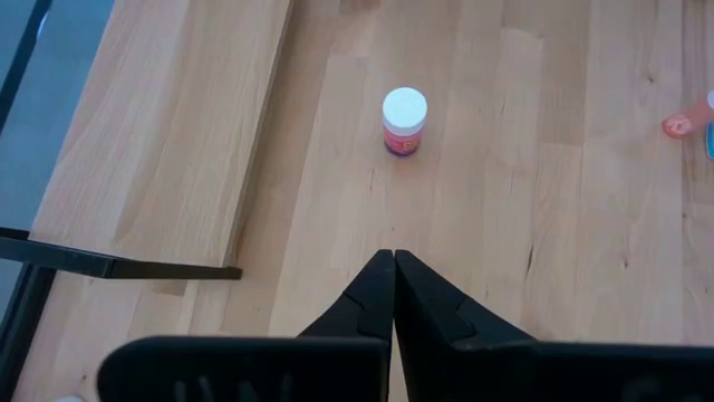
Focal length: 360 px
Suppose a bug flipped the camera feed horizontally. Would the small bottle at [690, 121] then show up to the left or right of the white cap at [405, 101]? left
For someone facing the camera, would it be right to tell them the white cap at [405, 101] is on their left compared to the small bottle at [690, 121]? no
